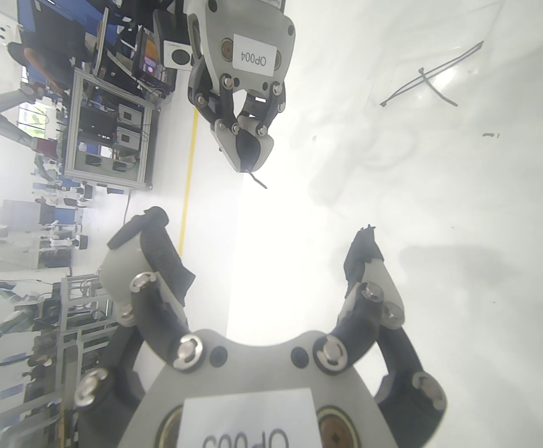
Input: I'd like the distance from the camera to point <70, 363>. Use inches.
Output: It's about 103.3 in away.
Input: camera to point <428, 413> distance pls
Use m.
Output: Roughly 0.060 m from the viewpoint.
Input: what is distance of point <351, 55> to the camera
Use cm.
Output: I'd estimate 30.2 cm.
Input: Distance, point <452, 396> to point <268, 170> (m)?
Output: The distance is about 0.411 m.
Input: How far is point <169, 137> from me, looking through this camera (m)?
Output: 2.507 m, roughly.
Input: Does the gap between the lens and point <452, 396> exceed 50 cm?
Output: No.
